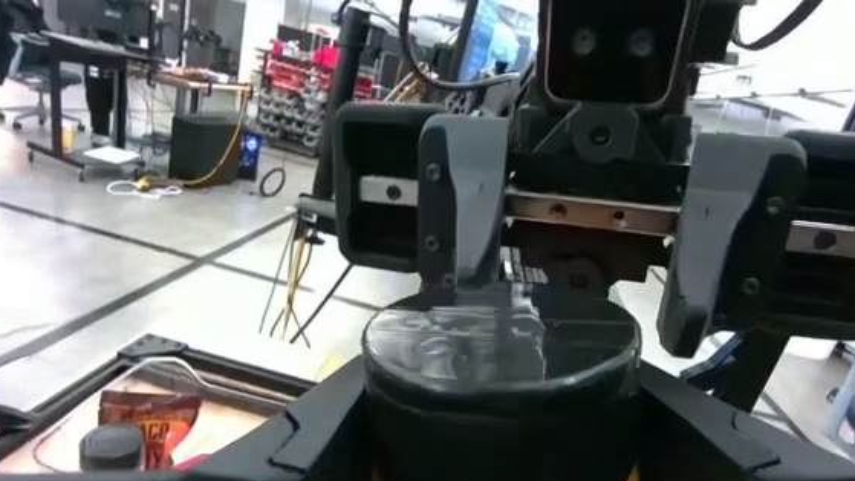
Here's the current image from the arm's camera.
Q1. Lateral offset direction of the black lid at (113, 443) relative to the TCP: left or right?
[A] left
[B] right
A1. A

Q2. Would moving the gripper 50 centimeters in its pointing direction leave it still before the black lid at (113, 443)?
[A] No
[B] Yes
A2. A

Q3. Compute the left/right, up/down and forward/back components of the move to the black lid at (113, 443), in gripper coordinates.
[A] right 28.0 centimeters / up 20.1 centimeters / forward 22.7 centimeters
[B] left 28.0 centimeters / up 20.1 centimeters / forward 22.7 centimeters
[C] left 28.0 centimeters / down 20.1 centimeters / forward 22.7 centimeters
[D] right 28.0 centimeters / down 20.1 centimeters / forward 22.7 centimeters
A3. C

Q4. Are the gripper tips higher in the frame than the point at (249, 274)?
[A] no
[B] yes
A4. A

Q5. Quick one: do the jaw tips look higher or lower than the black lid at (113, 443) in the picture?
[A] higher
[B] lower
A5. A

